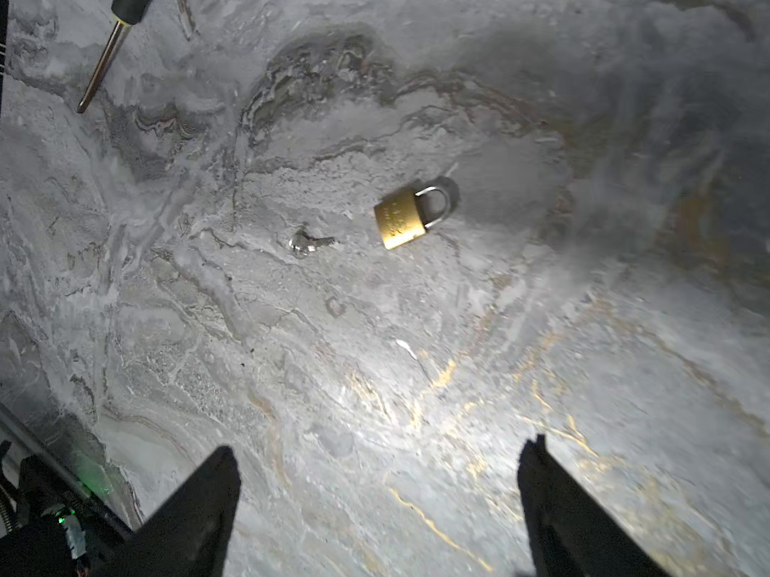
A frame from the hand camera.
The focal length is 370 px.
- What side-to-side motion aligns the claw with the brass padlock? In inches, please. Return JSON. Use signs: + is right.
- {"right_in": 0.5}
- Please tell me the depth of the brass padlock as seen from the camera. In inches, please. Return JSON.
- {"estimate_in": 7.7}
